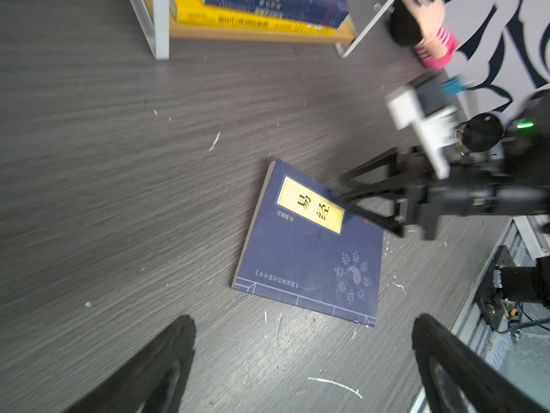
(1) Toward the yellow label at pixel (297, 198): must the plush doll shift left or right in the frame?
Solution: left
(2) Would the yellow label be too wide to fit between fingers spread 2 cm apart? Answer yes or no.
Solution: Yes.
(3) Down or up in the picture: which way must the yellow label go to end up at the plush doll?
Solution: up
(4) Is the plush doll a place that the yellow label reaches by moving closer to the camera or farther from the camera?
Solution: farther
